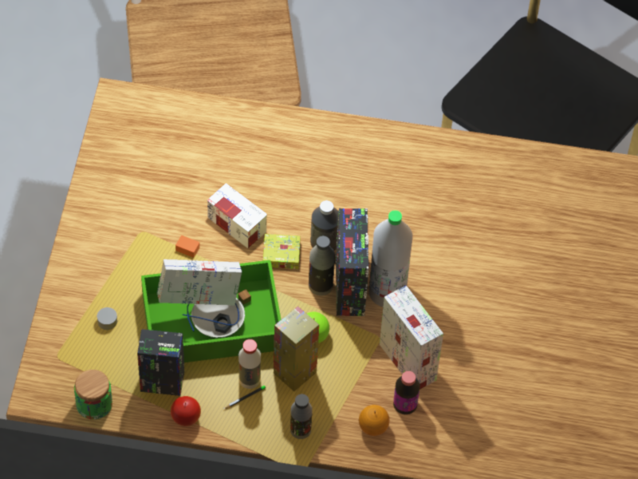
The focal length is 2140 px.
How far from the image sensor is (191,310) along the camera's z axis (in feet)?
16.182

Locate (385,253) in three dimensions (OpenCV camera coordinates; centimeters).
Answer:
(14.9, 3.1, 477.6)

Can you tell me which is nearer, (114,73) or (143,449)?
(143,449)

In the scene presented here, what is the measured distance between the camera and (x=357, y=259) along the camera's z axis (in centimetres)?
478.7

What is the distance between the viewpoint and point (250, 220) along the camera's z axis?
499.4 centimetres

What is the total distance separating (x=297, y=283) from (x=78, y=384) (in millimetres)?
596

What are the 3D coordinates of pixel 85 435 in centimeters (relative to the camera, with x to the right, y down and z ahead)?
(-45.8, 38.5, 420.0)

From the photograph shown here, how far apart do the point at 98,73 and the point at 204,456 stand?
7.490 ft

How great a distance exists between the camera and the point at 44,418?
4.768m

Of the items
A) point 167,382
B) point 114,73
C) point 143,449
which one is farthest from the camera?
point 114,73

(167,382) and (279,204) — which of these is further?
(279,204)

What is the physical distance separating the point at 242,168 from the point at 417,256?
48.7 cm

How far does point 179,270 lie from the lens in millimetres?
4796

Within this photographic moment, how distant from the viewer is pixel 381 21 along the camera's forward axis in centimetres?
637.8

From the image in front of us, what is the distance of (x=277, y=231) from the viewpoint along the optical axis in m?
5.068

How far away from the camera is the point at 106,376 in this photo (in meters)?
4.725

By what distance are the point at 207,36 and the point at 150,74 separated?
20.0 cm
